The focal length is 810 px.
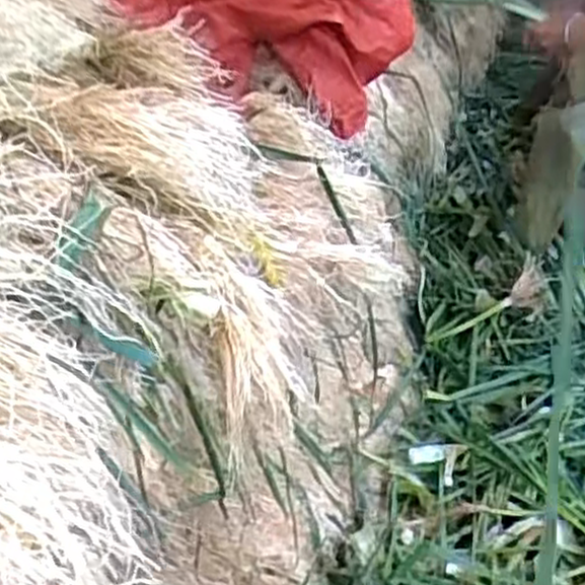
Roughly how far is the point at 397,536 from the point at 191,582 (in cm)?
49.3

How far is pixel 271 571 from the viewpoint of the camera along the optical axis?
94.2 centimetres

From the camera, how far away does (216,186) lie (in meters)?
0.625

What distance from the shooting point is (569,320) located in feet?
4.819

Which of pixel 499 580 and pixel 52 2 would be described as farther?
pixel 499 580

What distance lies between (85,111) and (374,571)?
76.2 centimetres

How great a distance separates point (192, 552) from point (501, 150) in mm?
1413

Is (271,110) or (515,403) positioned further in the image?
(515,403)

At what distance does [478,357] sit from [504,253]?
221 millimetres

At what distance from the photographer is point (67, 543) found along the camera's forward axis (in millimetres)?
371

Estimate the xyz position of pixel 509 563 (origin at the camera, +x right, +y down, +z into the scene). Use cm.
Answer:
(29.0, 36.2, 106.8)

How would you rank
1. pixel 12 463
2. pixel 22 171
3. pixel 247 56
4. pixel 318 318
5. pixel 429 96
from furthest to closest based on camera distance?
pixel 429 96 → pixel 247 56 → pixel 318 318 → pixel 22 171 → pixel 12 463

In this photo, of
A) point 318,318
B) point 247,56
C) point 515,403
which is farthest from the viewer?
point 515,403

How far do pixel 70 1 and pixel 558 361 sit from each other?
3.287ft

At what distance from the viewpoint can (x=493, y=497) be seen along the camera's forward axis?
1185 mm

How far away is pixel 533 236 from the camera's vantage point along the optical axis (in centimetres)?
152.6

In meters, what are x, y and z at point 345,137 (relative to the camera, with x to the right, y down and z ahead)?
(0.059, -0.173, 0.910)

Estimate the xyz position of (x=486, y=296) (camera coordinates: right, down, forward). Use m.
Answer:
(0.373, 0.008, 1.549)

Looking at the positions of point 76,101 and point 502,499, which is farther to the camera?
point 502,499

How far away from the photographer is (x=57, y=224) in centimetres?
50.9

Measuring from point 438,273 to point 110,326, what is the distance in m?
1.166

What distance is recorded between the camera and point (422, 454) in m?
1.268

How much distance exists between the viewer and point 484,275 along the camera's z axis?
1.590m
